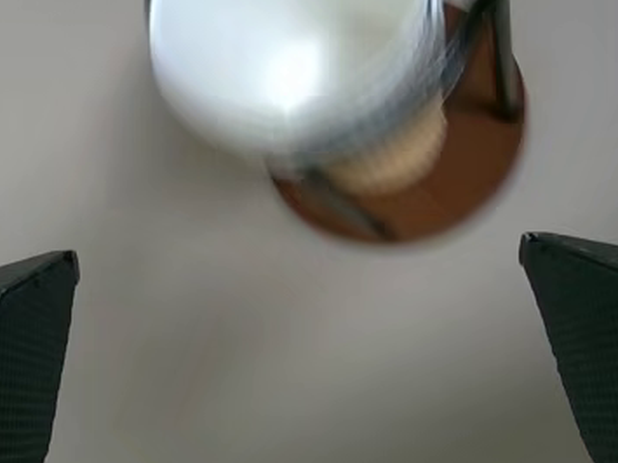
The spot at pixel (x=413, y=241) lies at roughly 0.27 m from the camera.
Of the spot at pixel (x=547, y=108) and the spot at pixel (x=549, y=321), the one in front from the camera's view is the spot at pixel (x=549, y=321).
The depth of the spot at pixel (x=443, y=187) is 0.27 m.
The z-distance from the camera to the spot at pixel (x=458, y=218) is 0.27 m.
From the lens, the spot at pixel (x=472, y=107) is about 0.26 m away.
